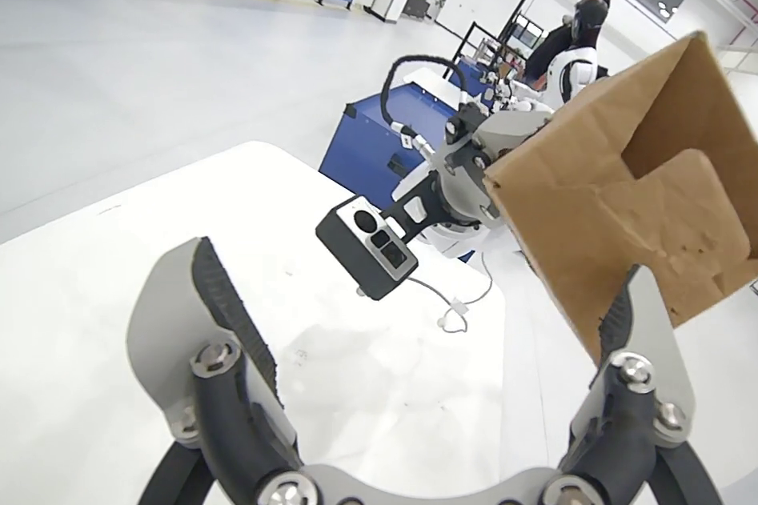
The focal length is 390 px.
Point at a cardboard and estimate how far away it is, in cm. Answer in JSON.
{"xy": [653, 170], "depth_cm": 12.0}
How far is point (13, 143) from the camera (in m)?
1.244
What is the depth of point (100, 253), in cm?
41.1
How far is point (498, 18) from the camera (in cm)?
624.5
